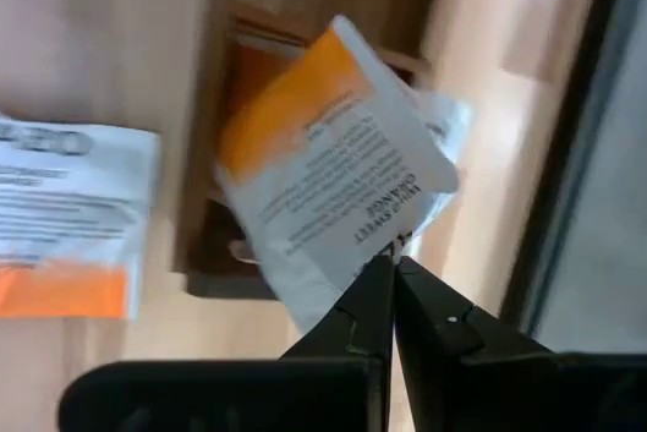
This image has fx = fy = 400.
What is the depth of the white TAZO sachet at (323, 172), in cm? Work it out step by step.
Actual span ~ 6.3 cm
Endpoints: (250, 242), (404, 96)
Span in pixels = sqrt((404 - 250)**2 + (242 - 96)**2) = 212 px
Distance from the camera = focal length * actual span / span in pixels = 400 * 6.3 / 212 = 11.9 cm
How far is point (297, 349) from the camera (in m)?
0.060
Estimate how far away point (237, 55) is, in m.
0.158
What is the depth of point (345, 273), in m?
0.108
